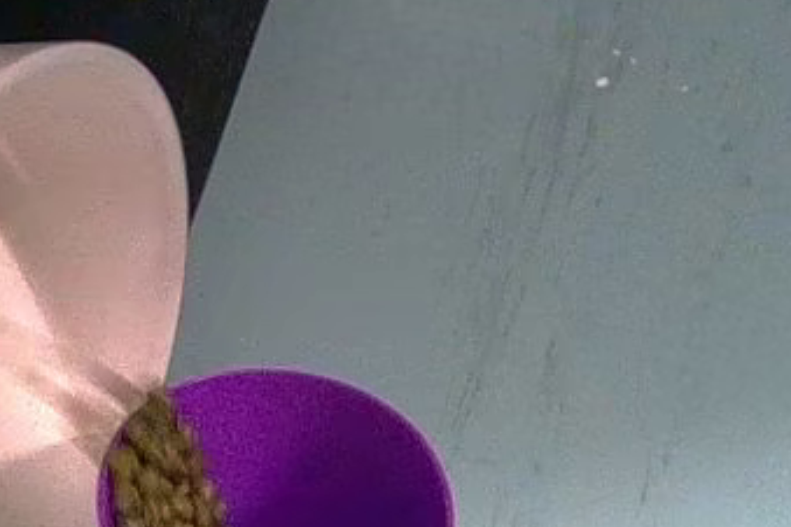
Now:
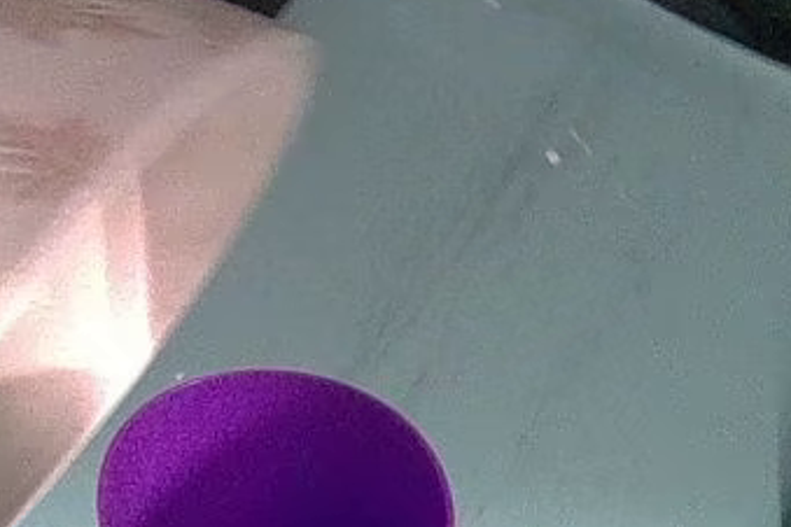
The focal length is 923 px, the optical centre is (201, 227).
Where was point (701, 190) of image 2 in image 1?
[770, 55]
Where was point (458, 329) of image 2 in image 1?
[572, 285]
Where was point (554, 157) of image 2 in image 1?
[602, 81]
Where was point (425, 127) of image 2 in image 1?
[463, 101]
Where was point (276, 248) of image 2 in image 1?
[361, 271]
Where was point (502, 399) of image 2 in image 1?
[645, 339]
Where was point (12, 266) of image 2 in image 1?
out of view
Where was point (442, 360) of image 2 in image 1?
[567, 321]
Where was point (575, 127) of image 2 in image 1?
[613, 44]
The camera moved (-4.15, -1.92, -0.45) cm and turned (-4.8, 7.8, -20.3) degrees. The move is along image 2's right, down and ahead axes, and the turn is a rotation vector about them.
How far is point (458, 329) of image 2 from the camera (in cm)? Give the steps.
Match in image 1: (572, 285)
Lens distortion: small
Without the rotation = (572, 285) rotated by (4.8, -7.8, 20.3) degrees = (406, 306)
Shift in x = 406 - 458 = -52 px
Pixels from centre = 406 - 201 = 205 px
Depth = (focal length · move right - pixels from centre · move ahead) / shift = (923 · (-4.15) - 205 · (-0.45)) / (-52) = (-3830.45 - (-92.25)) / (-52) = -3738.2 / (-52) = 71.9 cm
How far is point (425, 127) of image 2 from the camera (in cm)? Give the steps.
Match in image 1: (463, 101)
Lens distortion: small
Without the rotation = (463, 101) rotated by (4.8, -7.8, 20.3) degrees = (376, 104)
Shift in x = 376 - 425 = -49 px
Pixels from centre = 376 - 201 = 175 px
Depth = (focal length · move right - pixels from centre · move ahead) / shift = (923 · (-4.15) - 175 · (-0.45)) / (-49) = (-3830.45 - (-78.75)) / (-49) = -3751.7 / (-49) = 76.6 cm
